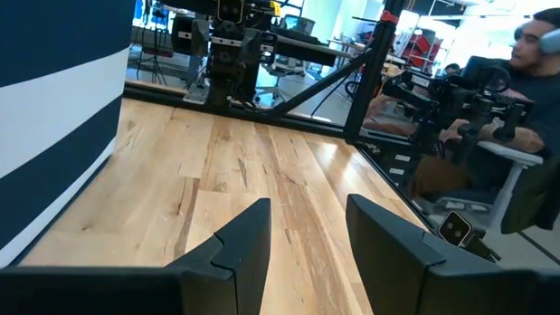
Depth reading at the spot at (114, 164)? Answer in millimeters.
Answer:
413 mm or so.
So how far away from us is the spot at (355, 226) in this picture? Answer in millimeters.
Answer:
Roughly 94 mm from the viewpoint.
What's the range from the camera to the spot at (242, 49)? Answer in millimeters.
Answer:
The depth is 575 mm.
